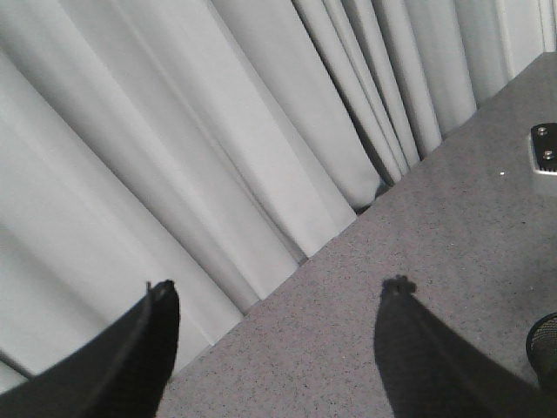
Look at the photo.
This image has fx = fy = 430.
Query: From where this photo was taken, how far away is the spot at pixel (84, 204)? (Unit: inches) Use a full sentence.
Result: The spot at pixel (84, 204) is at a depth of 21.9 in.
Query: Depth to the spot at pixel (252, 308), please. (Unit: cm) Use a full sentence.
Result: The spot at pixel (252, 308) appears at a camera distance of 74.9 cm.
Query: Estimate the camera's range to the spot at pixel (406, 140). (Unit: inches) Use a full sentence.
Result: The spot at pixel (406, 140) has a depth from the camera of 33.6 in.
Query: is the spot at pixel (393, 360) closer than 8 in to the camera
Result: Yes.
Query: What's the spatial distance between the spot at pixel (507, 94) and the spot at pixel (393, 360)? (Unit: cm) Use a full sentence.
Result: The vector from the spot at pixel (507, 94) to the spot at pixel (393, 360) has a length of 97.3 cm.
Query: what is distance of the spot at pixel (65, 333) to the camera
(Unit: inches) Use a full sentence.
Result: From the viewpoint of this photo, the spot at pixel (65, 333) is 22.7 in away.
